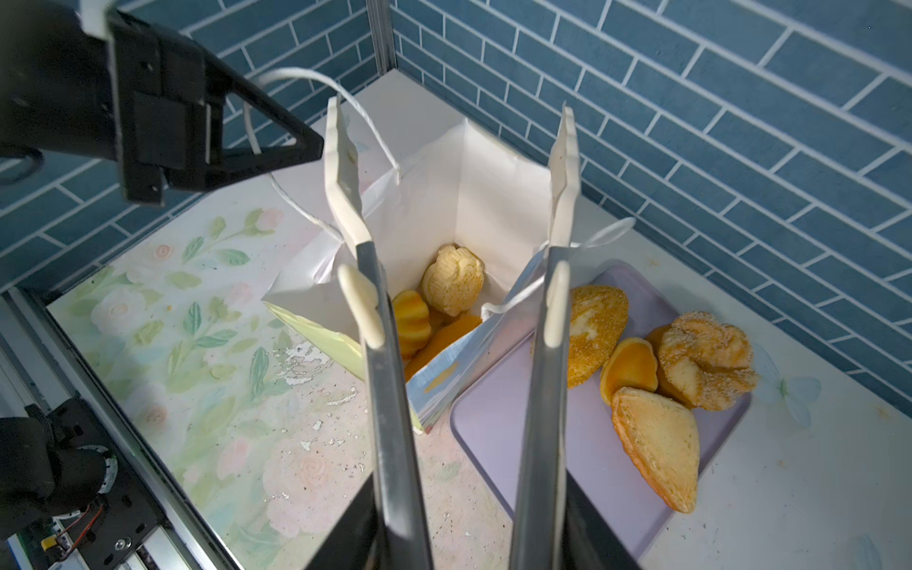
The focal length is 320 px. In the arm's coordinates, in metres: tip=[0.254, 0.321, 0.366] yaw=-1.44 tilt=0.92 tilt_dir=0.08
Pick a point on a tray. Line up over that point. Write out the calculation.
Tray: pixel (489, 408)
Spot straight below the gripper: (443, 470)
Offset right in the image ≈ 0.062 m
Offset up in the image ≈ 0.071 m
Image right, in the arm's axes = (cos(yaw), sin(yaw)) = (cos(-1.44), sin(-1.44)) = (0.130, -0.991)
Image up, in the arm's axes = (-sin(yaw), cos(yaw)) = (0.991, 0.130)
Move = offset right × image right + offset up × image up = 0.062 × (0.130, -0.991) + 0.071 × (0.991, 0.130) = (0.078, -0.052) m
Target = tip + move = (0.254, 0.321) + (0.078, -0.052) = (0.332, 0.269) m
Length of the move = √(0.078² + (-0.052)²) = 0.094 m
Lined up before moving (within 0.02 m)? 0.094 ≥ 0.02, so no
